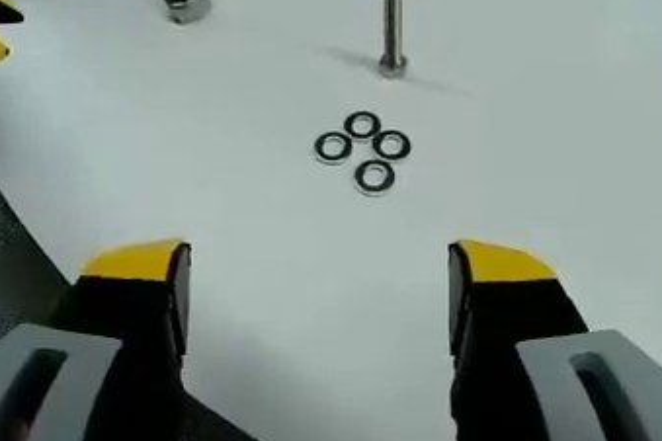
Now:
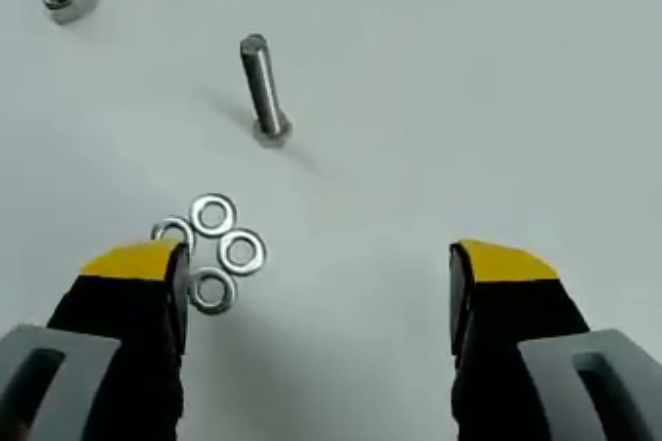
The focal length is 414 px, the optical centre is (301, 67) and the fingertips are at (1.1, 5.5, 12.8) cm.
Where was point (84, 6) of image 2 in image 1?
[203, 9]
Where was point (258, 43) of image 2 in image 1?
out of view
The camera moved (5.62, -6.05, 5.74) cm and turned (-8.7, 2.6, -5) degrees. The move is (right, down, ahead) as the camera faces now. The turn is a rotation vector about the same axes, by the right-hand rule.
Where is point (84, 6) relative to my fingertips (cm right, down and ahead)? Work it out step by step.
Same point in image 1: (203, 9)
Lens distortion: too large to triangulate
Depth by eye ≈ 24.2 cm
Right of the camera ≈ -14.2 cm
Down from the camera ≈ -4.0 cm
From the fingertips = (right, down, depth) - fingertips = (-14.2, -4.0, 24.2) - (1.1, 5.5, 12.8) = (-15.3, -9.5, 11.4) cm
If I closed now, would that point be between the fingertips? no
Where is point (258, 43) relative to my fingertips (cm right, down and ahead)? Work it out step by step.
Same point in image 1: out of view, so can't triangulate
Depth by eye ≈ 13.7 cm
Right of the camera = (x - centre x) * depth / focal length = (258 - 301) * 13.7 / 414 = -1.4 cm
Down from the camera = (y - centre y) * depth / focal length = (43 - 67) * 13.7 / 414 = -0.8 cm
From the fingertips = (right, down, depth) - fingertips = (-1.4, -0.8, 13.7) - (1.1, 5.5, 12.8) = (-2.5, -6.3, 0.9) cm
If I closed now, would that point be between the fingertips? no
